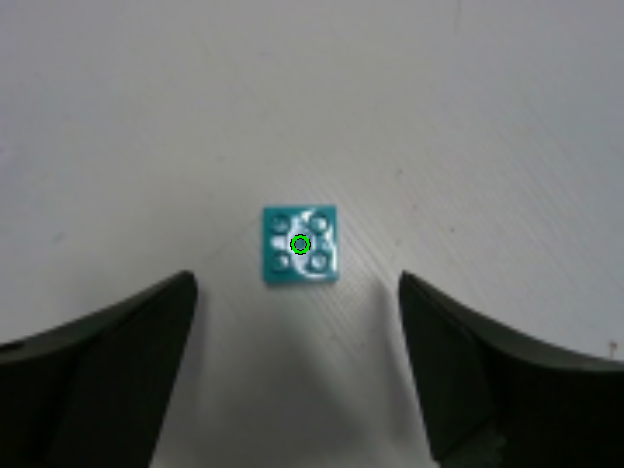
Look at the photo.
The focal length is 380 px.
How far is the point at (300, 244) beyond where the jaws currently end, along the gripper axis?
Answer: approx. 16 mm
